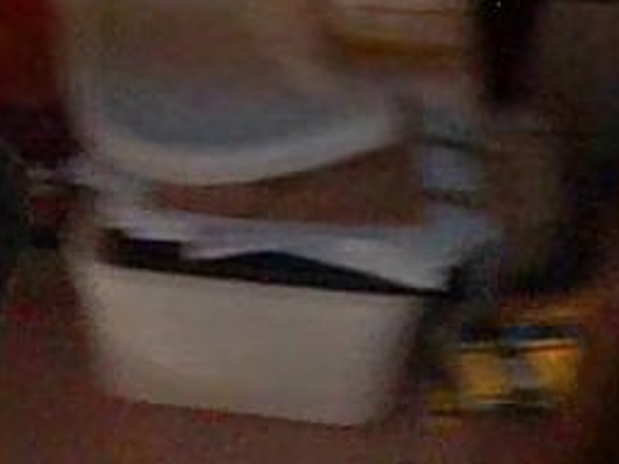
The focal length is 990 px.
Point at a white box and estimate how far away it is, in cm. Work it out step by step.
Position in the image: (180, 339)
Edge pixels: (81, 298), (400, 379)
Size in pixels = sqrt((400 - 81)**2 + (379 - 298)**2) = 329 px
True size ~ 31.0 cm
Distance = focal length * true size / size in pixels = 990 * 31.0 / 329 = 93.3 cm
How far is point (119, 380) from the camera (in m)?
0.974
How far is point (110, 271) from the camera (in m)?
0.877
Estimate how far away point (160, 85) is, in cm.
88.3
